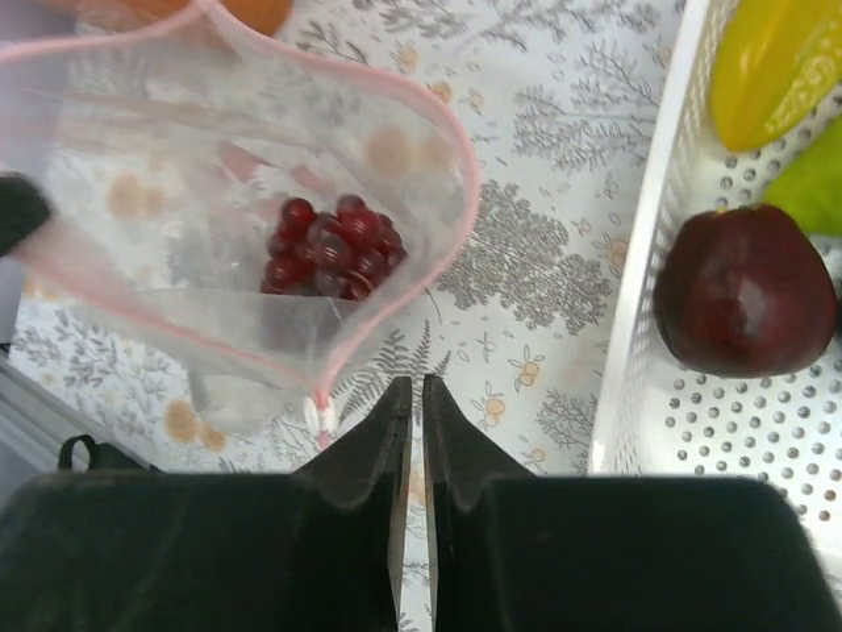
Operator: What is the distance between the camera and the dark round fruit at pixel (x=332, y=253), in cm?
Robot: 27.5 centimetres.
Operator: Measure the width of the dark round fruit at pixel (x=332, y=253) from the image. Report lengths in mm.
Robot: My estimate is 22 millimetres.
